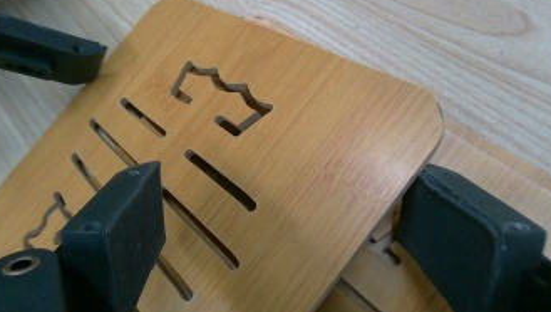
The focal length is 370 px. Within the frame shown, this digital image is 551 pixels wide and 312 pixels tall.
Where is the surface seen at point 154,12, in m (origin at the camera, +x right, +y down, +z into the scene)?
(-0.053, -0.063, 0.157)

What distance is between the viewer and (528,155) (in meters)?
0.117

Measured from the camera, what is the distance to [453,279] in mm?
77

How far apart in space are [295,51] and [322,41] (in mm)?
38

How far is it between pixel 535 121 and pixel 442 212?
6.6 cm

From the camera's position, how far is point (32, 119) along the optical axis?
0.167 metres

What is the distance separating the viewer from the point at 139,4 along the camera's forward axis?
0.174 m

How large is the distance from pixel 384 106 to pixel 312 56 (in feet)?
0.089

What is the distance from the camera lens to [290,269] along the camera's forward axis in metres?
0.090

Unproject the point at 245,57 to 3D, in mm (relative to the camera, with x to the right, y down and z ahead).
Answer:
(-11, -35, 129)

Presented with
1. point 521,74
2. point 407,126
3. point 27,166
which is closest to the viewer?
point 407,126

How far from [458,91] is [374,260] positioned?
6.5cm

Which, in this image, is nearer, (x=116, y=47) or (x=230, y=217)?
(x=230, y=217)

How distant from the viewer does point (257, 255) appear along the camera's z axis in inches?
3.61

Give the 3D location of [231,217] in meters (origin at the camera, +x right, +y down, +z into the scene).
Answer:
(-0.012, 0.017, 0.098)

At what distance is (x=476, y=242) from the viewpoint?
0.070 m

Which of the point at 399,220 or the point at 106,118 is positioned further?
the point at 106,118

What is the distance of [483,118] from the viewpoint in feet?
0.404

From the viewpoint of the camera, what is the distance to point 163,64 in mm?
145

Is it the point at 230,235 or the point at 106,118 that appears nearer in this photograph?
the point at 230,235

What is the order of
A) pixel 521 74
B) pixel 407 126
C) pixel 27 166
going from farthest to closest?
pixel 27 166
pixel 521 74
pixel 407 126

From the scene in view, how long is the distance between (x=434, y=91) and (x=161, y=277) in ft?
0.351

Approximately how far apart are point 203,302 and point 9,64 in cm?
11.4
